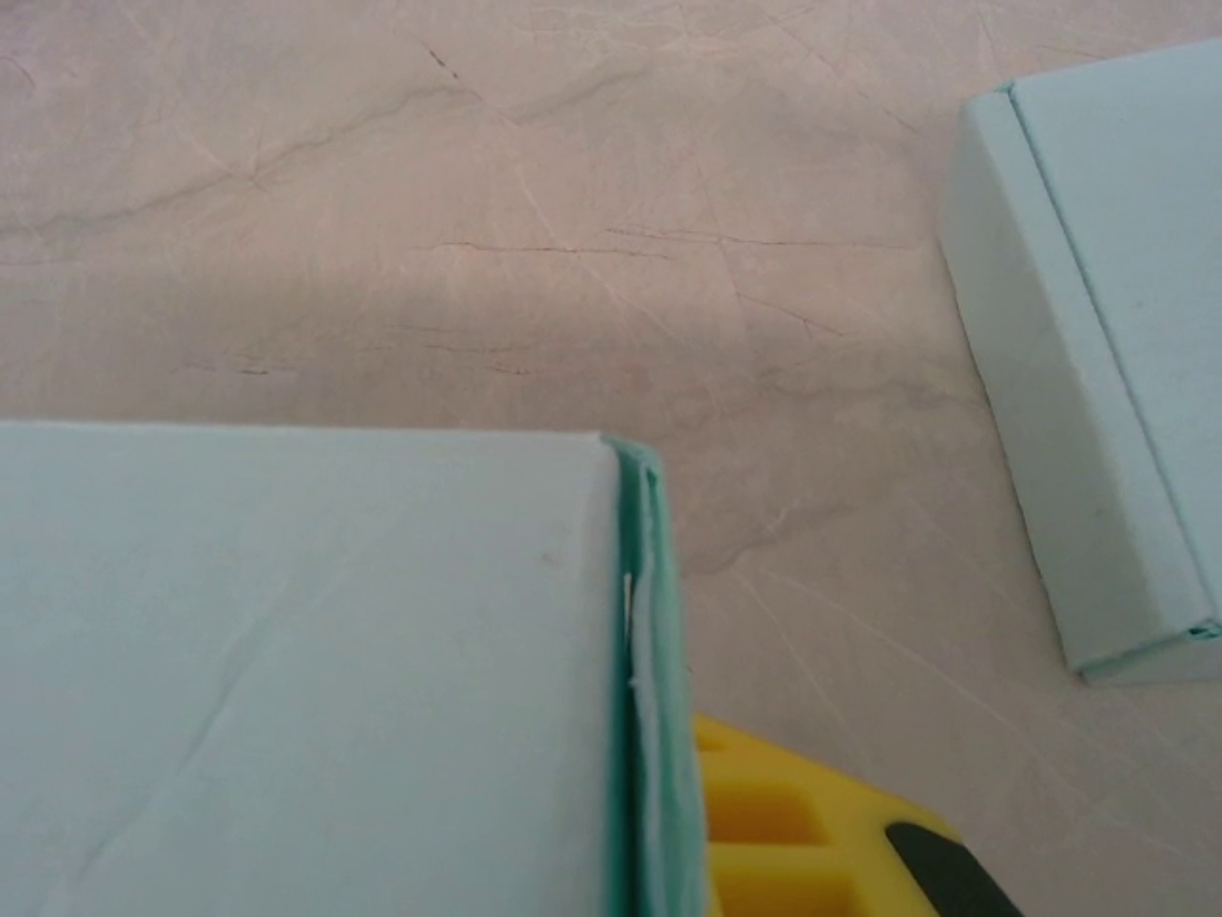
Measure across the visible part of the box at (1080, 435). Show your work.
Physical size ≈ 10.7 cm
Opposite edges: (1080, 69), (1080, 669)
Size in pixels = 669 - 69 = 600 px
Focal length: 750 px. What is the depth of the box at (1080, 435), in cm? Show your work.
Distance from the camera = focal length * physical size / size in pixels = 750 * 10.7 / 600 = 13.4 cm
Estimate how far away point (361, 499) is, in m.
0.07
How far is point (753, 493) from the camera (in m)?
0.16
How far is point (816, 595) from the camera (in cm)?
15.0
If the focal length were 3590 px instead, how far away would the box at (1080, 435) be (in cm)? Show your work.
Distance from the camera = focal length * physical size / size in pixels = 3590 * 10.7 / 600 = 64.0 cm
